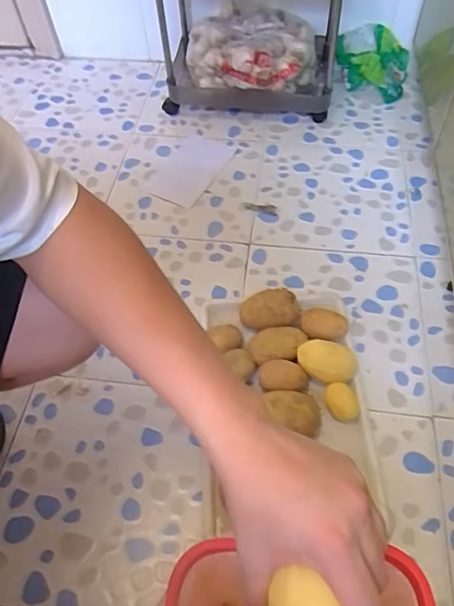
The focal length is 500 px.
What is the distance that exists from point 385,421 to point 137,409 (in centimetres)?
36.6

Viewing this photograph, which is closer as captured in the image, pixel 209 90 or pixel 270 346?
pixel 270 346

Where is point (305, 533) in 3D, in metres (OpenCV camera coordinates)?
(0.047, 0.136, 0.305)

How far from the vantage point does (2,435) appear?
737 millimetres

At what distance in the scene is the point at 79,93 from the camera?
3.916 ft

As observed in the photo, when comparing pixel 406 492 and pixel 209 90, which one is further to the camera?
pixel 209 90

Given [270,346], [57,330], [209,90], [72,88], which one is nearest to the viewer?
[57,330]

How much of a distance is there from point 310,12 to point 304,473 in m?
1.140

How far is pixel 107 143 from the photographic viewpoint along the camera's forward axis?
1.111 metres

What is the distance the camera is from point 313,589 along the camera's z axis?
1.029 feet

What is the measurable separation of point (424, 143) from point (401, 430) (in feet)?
2.180

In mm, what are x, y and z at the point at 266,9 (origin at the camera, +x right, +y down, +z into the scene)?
(90, -673, 1109)

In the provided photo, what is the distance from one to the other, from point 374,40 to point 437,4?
0.224 metres

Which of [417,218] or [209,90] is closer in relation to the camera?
[417,218]

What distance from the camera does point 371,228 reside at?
3.120 ft

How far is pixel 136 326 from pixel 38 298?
0.127m

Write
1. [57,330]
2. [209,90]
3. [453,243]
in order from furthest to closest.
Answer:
[209,90]
[453,243]
[57,330]

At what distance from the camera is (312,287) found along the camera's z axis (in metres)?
0.873

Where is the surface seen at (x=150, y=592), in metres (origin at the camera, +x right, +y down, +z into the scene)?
(-0.093, 0.349, 0.629)

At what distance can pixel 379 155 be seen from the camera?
105.5cm

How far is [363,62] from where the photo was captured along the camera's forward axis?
44.16 inches

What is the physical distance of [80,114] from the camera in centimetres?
115.6

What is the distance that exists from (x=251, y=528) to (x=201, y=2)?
1.165 metres
